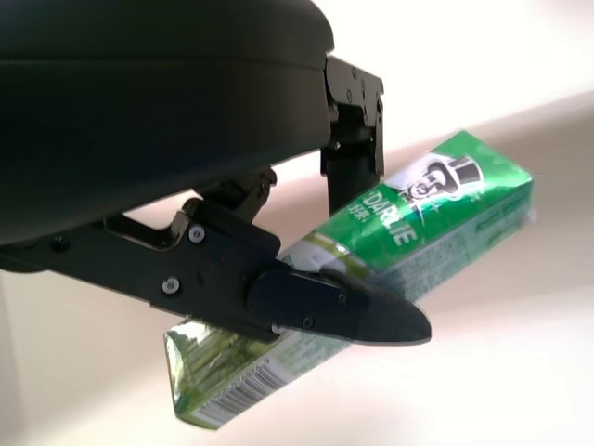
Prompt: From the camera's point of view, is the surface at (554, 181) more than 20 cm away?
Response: yes

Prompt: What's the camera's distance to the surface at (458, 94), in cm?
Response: Roughly 33.3 cm from the viewpoint.

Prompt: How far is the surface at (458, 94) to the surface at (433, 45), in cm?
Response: I'd say 5.6 cm.

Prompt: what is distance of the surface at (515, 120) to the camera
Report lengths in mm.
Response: 316 mm.

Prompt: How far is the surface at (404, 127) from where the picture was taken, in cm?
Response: Somewhere near 34.8 cm.

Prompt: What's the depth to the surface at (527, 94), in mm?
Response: The surface at (527, 94) sits about 312 mm away.

